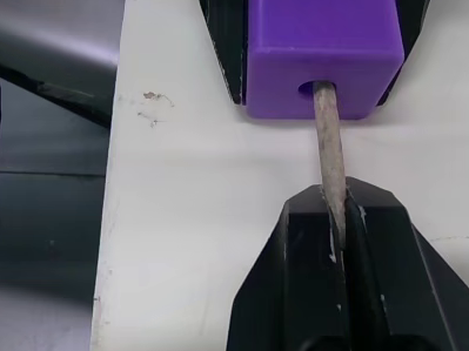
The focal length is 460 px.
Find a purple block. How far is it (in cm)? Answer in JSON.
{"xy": [325, 20], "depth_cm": 9.0}
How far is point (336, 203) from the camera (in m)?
0.092
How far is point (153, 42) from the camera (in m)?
0.115
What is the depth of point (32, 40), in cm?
28.7
